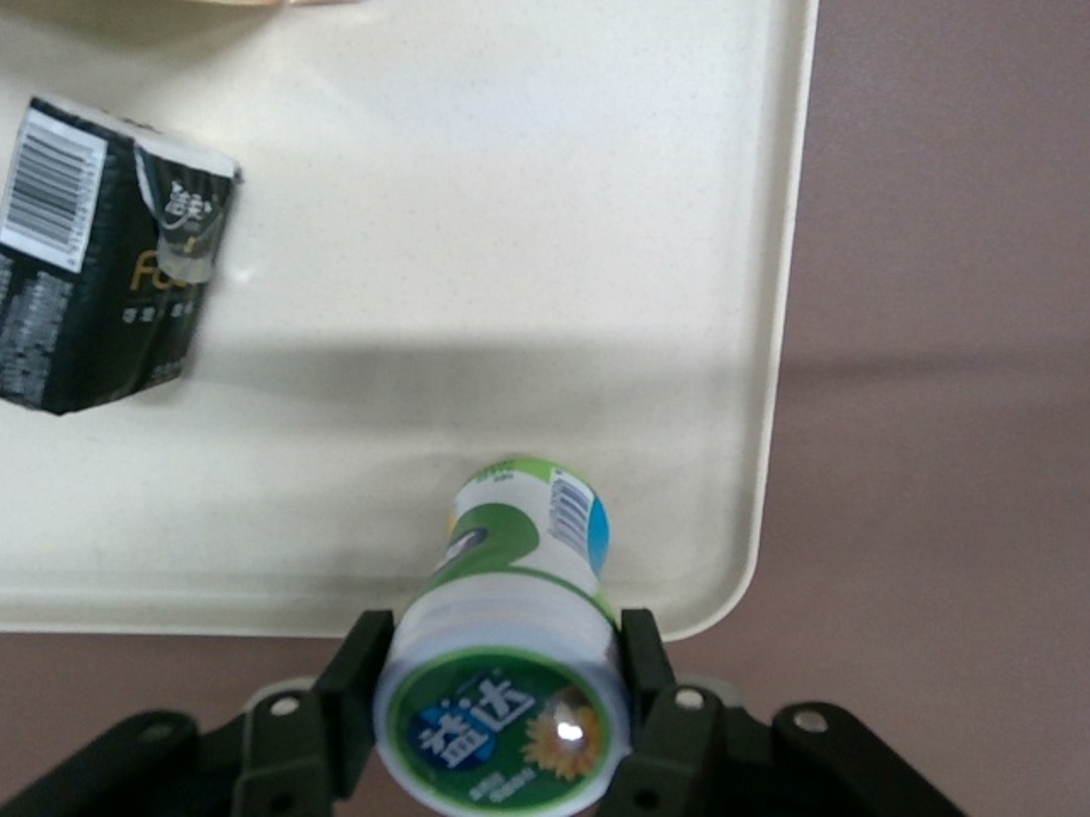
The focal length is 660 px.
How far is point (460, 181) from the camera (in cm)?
20.2
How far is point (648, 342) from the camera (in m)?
0.214
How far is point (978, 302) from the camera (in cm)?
21.3
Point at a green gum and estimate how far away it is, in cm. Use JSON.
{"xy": [504, 679], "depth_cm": 12.9}
